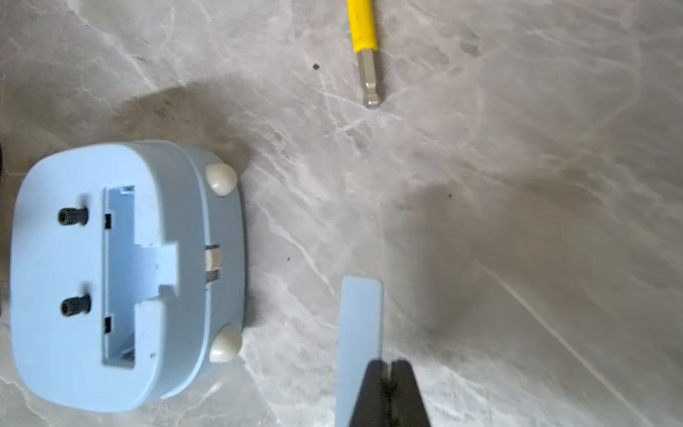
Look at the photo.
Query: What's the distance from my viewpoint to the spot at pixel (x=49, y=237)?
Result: Approximately 6.6 in
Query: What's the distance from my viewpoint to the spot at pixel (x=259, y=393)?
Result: Approximately 6.8 in
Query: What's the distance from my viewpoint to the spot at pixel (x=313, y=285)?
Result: Approximately 6.2 in
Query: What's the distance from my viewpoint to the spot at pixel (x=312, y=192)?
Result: Approximately 6.2 in
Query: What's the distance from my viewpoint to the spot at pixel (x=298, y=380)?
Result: Approximately 6.4 in
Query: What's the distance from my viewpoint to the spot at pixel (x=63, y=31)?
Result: Approximately 9.2 in
